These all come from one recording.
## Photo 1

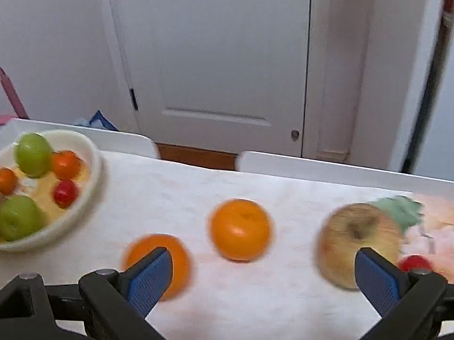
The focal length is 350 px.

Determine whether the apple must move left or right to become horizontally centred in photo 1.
right
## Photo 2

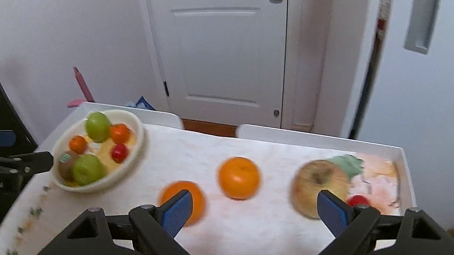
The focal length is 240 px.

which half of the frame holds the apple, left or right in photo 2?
left
